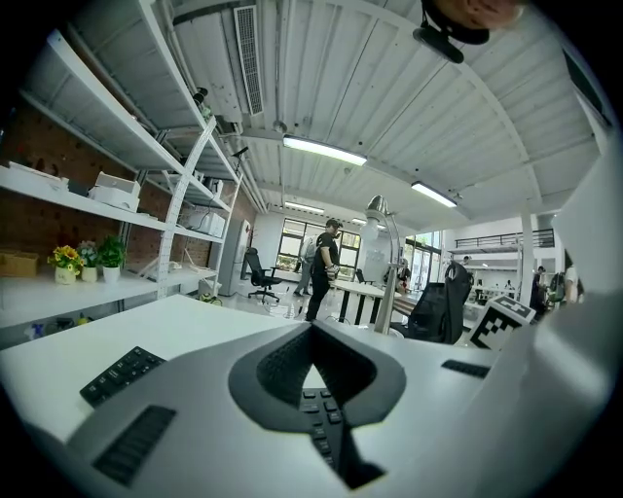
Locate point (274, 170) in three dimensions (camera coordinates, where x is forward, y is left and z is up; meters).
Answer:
(3.342, 0.977, 1.993)

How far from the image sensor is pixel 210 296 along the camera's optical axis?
4.918 ft

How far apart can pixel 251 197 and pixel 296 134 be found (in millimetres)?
2772

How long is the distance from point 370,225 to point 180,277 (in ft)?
5.03

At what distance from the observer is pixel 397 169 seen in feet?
8.06

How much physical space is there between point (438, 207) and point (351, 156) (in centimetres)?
325.3

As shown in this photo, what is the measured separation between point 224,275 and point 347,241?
3.93 metres

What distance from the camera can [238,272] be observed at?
118.43 inches

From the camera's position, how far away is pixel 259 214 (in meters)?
4.95

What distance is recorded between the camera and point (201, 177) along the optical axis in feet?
4.34

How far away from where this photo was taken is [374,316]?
179.0 cm

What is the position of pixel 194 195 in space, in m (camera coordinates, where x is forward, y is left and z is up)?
(1.326, 1.332, 0.622)

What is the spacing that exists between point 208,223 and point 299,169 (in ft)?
8.26

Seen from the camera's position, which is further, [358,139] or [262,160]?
[262,160]

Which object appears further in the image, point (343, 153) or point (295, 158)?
point (295, 158)

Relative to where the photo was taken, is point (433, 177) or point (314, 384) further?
point (433, 177)

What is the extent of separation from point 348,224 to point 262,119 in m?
4.12

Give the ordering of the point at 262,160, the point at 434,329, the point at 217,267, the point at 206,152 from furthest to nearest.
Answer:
the point at 262,160
the point at 217,267
the point at 206,152
the point at 434,329

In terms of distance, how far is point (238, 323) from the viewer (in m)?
0.36

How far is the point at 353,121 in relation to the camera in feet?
5.44

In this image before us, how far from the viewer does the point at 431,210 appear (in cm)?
356.6

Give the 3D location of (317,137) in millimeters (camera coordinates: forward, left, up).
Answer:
(2110, -77, 1895)

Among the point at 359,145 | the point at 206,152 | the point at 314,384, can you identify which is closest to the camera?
the point at 314,384
